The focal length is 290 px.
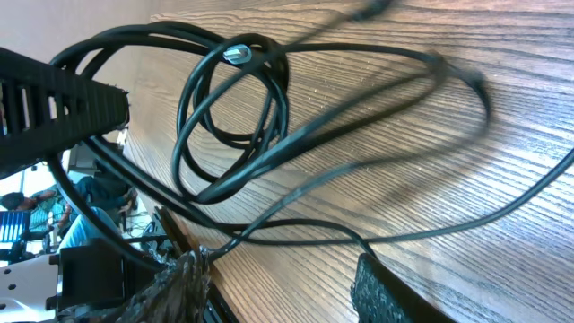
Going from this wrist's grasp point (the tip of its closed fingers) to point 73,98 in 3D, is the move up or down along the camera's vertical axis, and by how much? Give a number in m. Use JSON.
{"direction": "up", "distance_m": 0.061}

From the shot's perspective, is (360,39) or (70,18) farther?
(70,18)

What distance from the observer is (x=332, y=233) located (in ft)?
0.852

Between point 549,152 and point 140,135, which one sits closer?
point 549,152

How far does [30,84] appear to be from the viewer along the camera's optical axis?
11.6 centimetres

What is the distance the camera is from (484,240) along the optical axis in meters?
0.174

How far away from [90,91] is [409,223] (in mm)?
208

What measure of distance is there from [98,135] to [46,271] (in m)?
0.303

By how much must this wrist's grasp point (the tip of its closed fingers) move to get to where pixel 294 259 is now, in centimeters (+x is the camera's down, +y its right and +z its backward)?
(6.5, 1.0, -19.7)

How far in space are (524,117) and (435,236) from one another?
8.9cm

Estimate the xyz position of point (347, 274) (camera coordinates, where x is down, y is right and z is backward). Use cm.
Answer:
(9.7, 5.3, -24.4)

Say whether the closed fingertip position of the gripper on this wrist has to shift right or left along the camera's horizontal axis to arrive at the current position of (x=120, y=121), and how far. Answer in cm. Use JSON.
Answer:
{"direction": "left", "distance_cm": 7.6}

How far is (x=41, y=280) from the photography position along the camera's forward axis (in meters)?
0.320

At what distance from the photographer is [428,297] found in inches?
7.65

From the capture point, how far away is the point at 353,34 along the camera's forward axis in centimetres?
26.2

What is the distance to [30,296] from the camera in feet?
1.008

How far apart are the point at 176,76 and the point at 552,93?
58.3cm

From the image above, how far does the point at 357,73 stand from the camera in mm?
255

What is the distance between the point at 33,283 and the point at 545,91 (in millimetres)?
478

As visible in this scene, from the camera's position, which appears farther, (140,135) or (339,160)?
(140,135)

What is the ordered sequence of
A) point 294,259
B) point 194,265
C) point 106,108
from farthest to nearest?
point 294,259
point 106,108
point 194,265

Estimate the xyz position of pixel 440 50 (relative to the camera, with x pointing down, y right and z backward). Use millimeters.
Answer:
(-77, 110, -203)

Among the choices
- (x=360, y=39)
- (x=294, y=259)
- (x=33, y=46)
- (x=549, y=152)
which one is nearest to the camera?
(x=549, y=152)

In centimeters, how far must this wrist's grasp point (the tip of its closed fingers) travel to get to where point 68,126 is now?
10.7

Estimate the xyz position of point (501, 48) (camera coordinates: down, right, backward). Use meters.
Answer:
(-0.068, 0.132, -0.176)

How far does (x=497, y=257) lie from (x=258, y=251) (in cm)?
23.2

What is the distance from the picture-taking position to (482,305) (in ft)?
0.563
